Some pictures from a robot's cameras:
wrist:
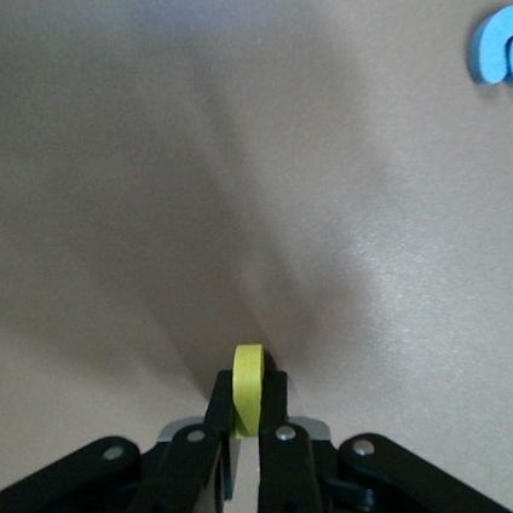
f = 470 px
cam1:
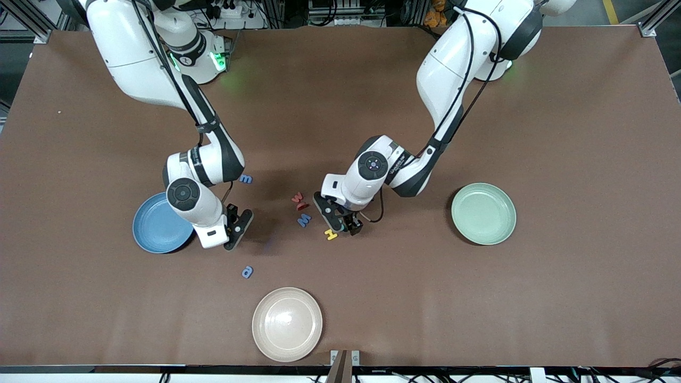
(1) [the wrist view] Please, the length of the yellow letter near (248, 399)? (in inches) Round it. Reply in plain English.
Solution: Measured along its longest side, the yellow letter near (248, 399) is about 1 inch.
